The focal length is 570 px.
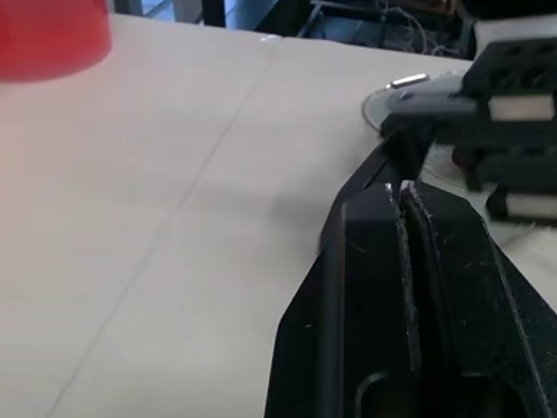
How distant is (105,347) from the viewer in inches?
14.12

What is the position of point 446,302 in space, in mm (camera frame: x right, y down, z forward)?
(19, 10, 62)

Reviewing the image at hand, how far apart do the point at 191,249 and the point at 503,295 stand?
14.51 inches

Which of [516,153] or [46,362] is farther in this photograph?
[46,362]

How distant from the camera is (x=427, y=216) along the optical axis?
0.245 feet

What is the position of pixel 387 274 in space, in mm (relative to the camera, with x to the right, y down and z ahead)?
(13, 8, 66)

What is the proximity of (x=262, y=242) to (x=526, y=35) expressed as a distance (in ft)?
0.933

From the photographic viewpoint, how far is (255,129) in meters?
0.543

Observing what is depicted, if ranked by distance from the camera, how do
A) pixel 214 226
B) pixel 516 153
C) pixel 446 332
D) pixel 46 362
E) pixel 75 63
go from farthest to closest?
pixel 75 63, pixel 214 226, pixel 46 362, pixel 516 153, pixel 446 332

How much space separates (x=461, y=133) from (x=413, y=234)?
0.107 metres

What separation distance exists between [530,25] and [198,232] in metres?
0.312

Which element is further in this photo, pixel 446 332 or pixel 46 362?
pixel 46 362

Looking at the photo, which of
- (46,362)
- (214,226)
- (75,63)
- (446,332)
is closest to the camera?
(446,332)

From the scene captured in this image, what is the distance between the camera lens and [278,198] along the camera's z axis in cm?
46.5

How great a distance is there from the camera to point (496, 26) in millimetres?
169

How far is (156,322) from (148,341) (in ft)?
0.046

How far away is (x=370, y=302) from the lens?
63mm

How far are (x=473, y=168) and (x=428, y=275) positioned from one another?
123 mm

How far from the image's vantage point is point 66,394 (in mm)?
335

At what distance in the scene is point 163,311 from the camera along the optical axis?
1.243 ft

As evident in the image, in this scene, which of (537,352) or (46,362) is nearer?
(537,352)

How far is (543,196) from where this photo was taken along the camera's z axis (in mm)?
175

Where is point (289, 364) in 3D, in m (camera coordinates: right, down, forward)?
(0.001, 0.017, 0.063)
